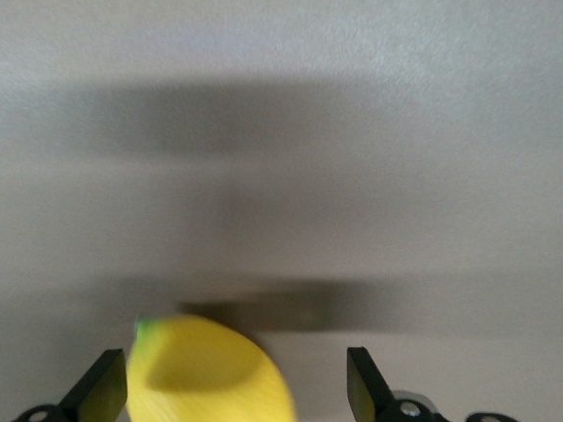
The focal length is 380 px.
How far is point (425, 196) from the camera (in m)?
0.154
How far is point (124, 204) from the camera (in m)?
0.168
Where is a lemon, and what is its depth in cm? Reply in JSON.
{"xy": [206, 390], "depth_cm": 13.8}
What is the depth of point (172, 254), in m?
0.174
